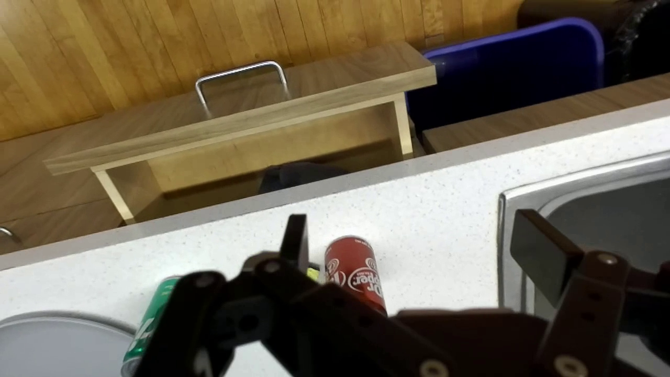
Camera distance of point (238, 256) in centimeters? Digits only.
43.9
Checking: how far is point (292, 62) from my camera right now in centimeters? Digits only.
115.1
What's the camera's distance to the blue bin in centimeters? Digits only.
70.7
